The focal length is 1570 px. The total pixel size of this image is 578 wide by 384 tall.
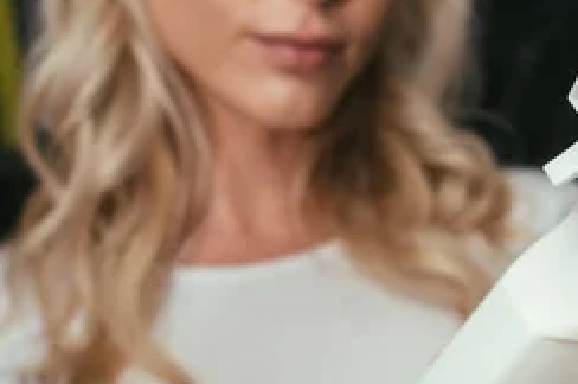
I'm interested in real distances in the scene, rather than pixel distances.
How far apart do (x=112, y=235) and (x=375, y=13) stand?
0.21 metres

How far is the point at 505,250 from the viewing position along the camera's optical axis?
33.7 inches

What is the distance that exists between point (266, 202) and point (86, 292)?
0.39ft

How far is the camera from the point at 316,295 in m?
0.87

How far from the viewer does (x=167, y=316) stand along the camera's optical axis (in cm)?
90

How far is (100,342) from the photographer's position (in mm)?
886

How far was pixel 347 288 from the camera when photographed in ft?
2.86

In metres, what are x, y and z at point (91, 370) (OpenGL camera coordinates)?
(-0.11, -0.10, -0.88)

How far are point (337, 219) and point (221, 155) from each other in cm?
8

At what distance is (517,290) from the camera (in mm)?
513

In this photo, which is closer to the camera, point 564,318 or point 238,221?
point 564,318

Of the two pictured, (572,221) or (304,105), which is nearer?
(572,221)

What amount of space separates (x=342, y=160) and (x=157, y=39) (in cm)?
13

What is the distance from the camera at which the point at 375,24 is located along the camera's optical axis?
34.0 inches

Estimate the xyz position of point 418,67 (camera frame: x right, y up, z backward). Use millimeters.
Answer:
(78, 76, -953)

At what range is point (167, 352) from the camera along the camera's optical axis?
877 mm

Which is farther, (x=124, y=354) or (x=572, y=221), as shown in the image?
(x=124, y=354)

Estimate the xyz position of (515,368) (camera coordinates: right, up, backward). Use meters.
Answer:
(0.07, -0.06, -0.51)

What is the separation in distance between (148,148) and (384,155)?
142 mm

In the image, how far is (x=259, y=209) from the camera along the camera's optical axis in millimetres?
933

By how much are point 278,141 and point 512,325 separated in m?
0.44
